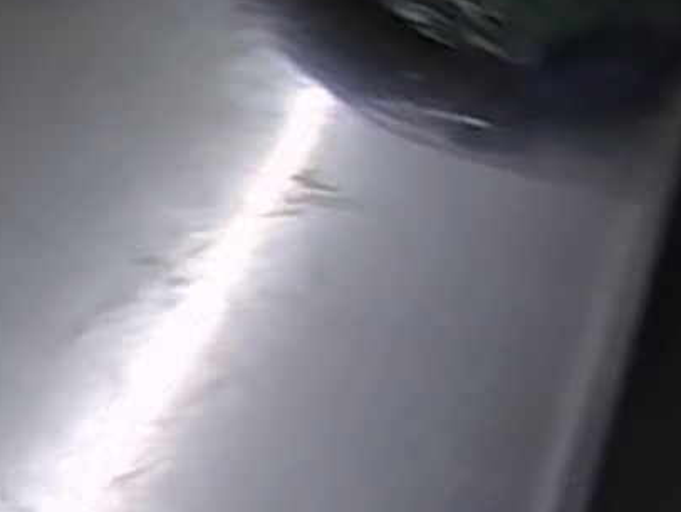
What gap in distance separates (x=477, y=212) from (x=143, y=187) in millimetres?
274

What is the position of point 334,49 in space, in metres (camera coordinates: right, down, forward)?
(-0.005, -0.185, 1.033)

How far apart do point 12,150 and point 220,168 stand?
14.5 centimetres

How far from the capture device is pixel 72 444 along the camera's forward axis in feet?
2.198

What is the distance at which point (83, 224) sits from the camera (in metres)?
0.762

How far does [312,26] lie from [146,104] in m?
0.253

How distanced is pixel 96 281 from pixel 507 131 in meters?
0.388

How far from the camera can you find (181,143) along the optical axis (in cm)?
82.2

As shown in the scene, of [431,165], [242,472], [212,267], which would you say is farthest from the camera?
[431,165]

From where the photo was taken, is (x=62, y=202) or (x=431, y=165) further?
(x=431, y=165)

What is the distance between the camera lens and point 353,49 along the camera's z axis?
101.9 cm

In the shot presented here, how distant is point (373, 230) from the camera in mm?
832

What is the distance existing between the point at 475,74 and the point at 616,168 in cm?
15.5

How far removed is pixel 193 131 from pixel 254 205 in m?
0.077

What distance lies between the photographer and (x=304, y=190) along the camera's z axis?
826mm

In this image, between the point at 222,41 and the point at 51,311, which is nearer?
the point at 51,311

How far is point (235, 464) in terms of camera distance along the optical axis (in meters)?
0.683

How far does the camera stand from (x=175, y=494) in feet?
2.168

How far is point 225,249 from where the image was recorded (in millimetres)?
777

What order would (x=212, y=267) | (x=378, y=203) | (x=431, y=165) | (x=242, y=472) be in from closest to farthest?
1. (x=242, y=472)
2. (x=212, y=267)
3. (x=378, y=203)
4. (x=431, y=165)

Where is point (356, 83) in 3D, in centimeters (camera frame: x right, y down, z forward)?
(1.4, -15.7, 104.7)

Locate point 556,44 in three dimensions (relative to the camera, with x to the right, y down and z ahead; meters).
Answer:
(0.167, -0.165, 0.907)

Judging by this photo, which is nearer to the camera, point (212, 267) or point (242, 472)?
point (242, 472)
